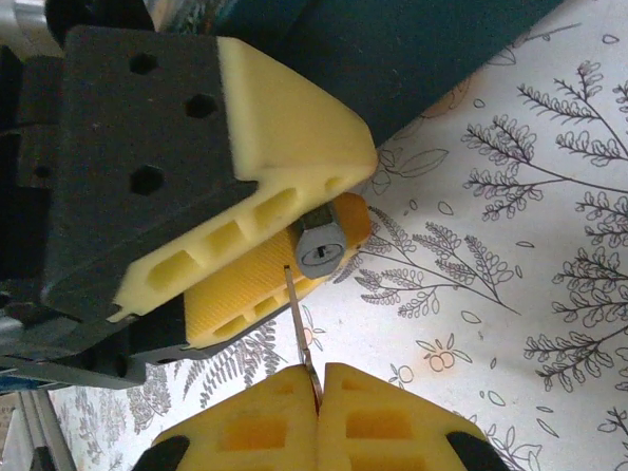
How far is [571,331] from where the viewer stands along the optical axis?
107mm

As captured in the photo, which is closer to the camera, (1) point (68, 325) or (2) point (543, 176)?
(1) point (68, 325)

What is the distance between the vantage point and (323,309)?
0.175m

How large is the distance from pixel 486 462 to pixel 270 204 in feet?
0.185

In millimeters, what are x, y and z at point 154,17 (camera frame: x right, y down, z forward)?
(-64, -87, 163)

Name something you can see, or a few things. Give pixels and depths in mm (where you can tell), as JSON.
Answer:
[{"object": "thin silver key", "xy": [298, 321]}, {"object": "little metal padlock", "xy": [320, 248], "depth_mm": 103}]

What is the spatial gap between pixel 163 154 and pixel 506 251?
0.328 ft

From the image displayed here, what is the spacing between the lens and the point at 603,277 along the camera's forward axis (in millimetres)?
104

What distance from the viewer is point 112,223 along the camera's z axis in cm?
6.6

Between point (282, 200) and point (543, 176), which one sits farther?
point (543, 176)

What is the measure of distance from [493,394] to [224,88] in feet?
0.357

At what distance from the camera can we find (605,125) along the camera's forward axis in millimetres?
110

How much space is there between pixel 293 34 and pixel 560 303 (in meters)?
0.099

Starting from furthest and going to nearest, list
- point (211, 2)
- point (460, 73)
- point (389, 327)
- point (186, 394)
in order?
point (186, 394), point (389, 327), point (460, 73), point (211, 2)

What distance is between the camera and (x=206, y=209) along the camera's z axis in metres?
0.069

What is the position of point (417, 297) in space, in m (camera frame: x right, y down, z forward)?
(0.036, 0.021, 0.143)

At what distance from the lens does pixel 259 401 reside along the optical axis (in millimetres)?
74

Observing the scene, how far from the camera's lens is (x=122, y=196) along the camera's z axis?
68 mm
